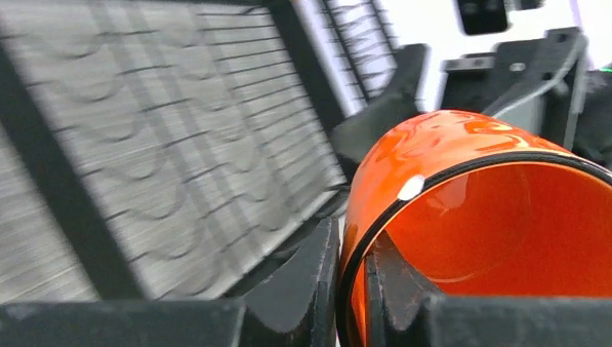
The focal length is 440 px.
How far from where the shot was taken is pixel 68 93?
1.228ft

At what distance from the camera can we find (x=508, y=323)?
3.1 centimetres

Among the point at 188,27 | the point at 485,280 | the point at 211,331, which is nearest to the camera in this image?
the point at 211,331

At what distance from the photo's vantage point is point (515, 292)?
15.7 centimetres

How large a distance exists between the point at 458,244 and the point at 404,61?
0.604 ft

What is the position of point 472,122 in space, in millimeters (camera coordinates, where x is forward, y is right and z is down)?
(134, 52, -16)

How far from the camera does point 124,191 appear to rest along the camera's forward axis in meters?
0.382

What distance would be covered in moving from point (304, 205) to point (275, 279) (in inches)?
18.73

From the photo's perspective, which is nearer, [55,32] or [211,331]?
[211,331]

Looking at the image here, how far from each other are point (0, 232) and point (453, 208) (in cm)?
28.4

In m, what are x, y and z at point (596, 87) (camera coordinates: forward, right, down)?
(0.299, 0.211, -0.063)

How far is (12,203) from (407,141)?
0.940 feet

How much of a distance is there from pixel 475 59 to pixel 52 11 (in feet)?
1.122

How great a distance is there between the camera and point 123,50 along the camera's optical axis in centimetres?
43.3

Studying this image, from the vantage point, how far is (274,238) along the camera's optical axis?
19.85 inches

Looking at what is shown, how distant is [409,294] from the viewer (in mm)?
81

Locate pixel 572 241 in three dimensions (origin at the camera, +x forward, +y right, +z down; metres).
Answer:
(0.138, 0.089, 0.023)

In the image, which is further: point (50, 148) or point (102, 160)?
point (102, 160)

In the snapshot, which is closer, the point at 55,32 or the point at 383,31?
the point at 55,32

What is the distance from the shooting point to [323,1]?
0.603 m

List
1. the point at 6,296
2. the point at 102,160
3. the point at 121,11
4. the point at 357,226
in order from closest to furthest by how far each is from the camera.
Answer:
the point at 357,226 < the point at 6,296 < the point at 102,160 < the point at 121,11

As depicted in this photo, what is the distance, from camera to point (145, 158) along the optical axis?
1.349ft

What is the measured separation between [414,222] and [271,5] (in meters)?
0.514
